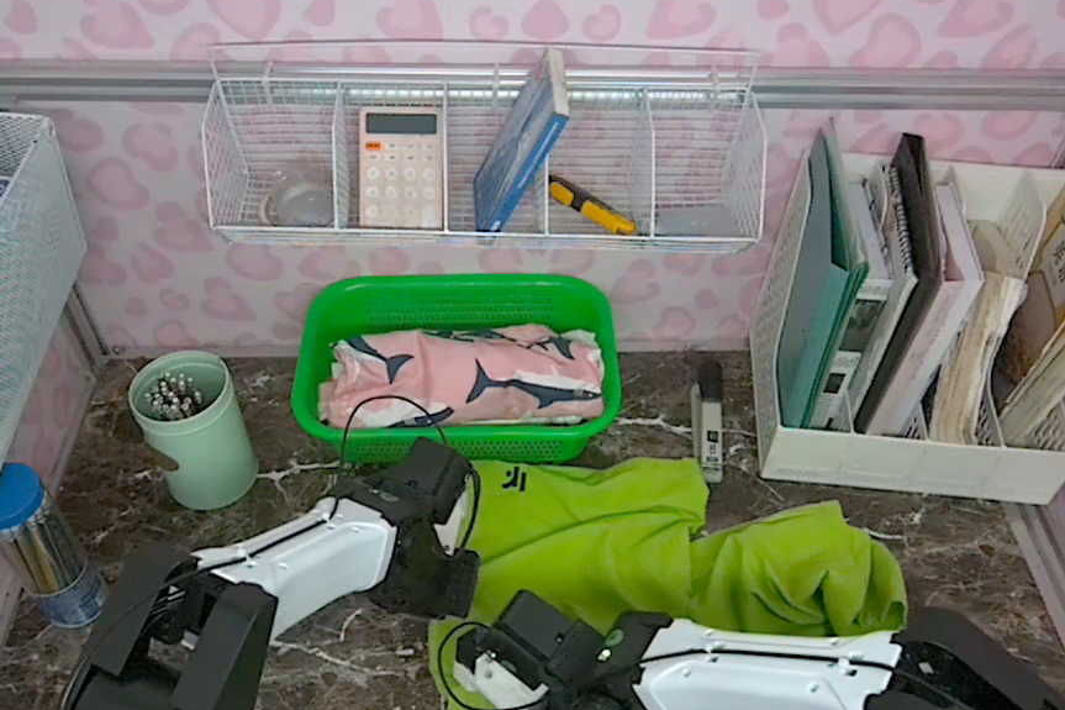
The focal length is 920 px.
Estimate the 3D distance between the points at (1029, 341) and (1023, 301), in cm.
6.9
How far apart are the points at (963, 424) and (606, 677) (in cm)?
59.2
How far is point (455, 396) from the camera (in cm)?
102.0
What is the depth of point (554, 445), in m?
1.067
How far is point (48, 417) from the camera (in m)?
1.180
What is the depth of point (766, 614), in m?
0.947
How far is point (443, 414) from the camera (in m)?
1.020
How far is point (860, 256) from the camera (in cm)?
85.7
